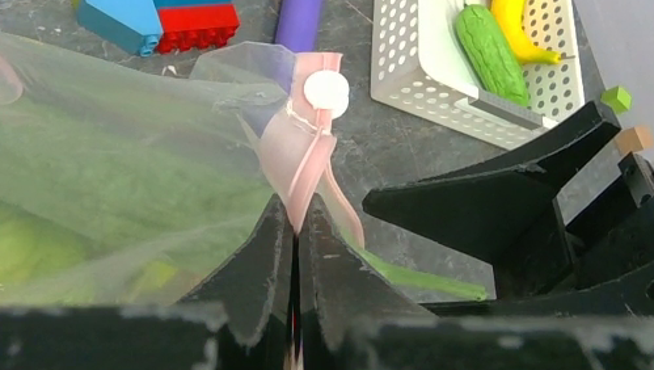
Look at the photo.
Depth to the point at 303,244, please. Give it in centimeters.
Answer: 11.1 centimeters.
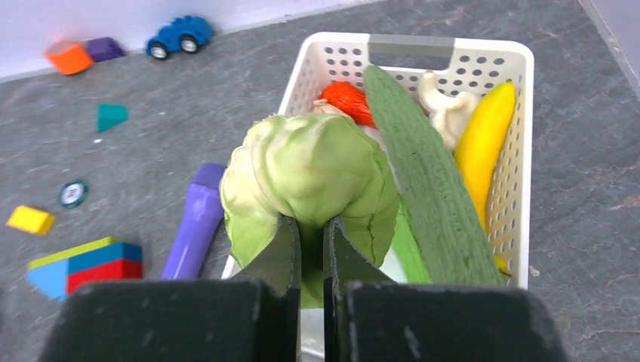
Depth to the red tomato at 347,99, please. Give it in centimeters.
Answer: 35.3 centimeters.
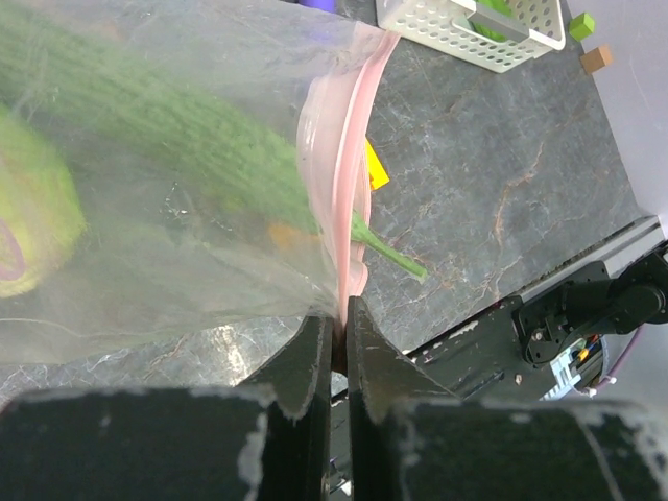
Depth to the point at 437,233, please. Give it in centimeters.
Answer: 45.6 centimeters.
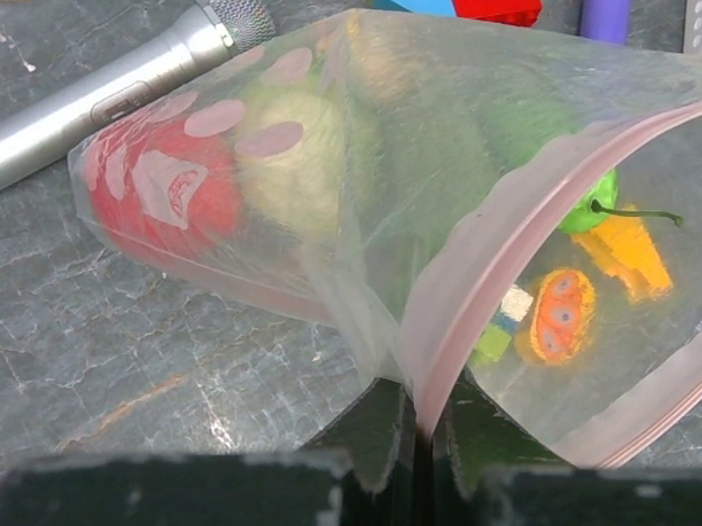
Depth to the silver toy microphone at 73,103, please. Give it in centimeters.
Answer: 36.3 centimeters.
